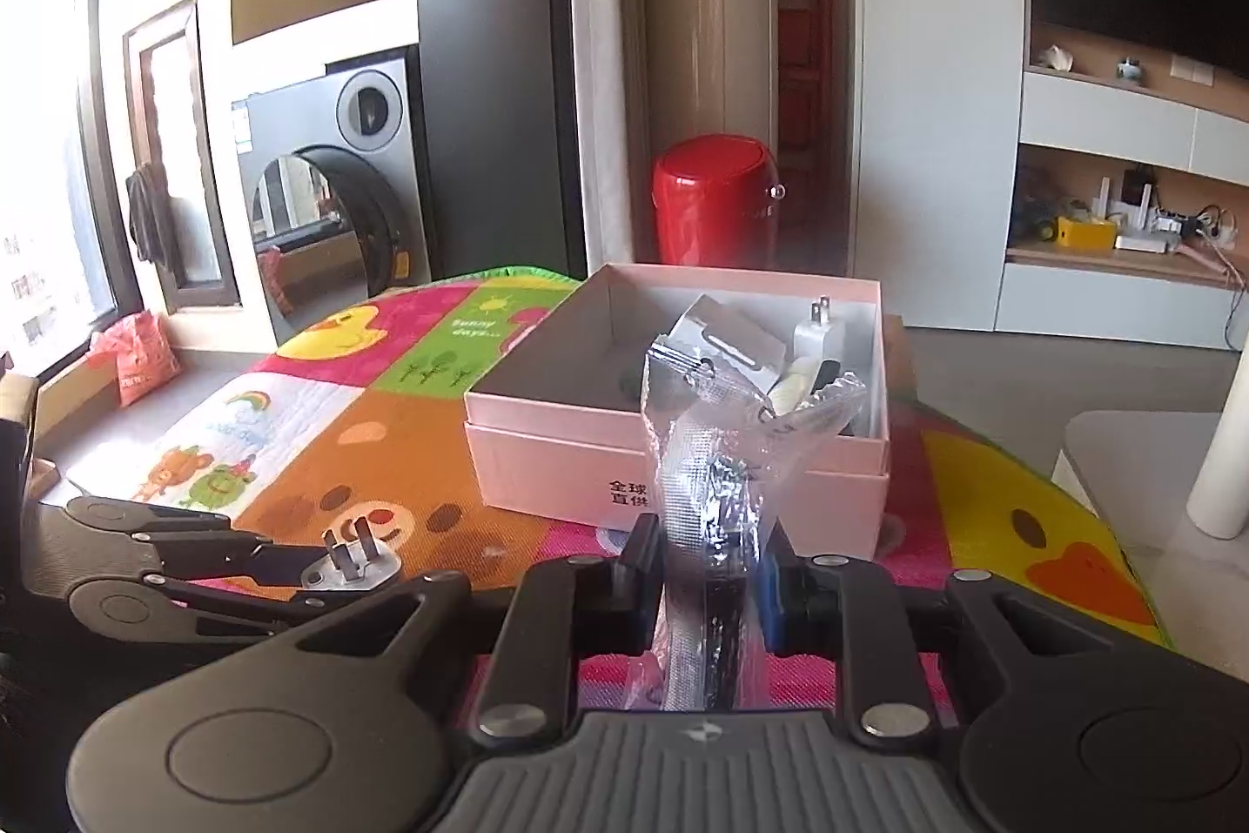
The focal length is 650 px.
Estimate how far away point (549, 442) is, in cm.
29.0
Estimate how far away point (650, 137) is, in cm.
142.8
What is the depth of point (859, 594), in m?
0.084
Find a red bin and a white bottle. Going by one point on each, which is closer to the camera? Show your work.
Red bin: pixel (718, 191), depth: about 118.3 cm
White bottle: pixel (1230, 497), depth: about 41.0 cm
Compare the depths: 41.0 < 118.3
Closer: white bottle
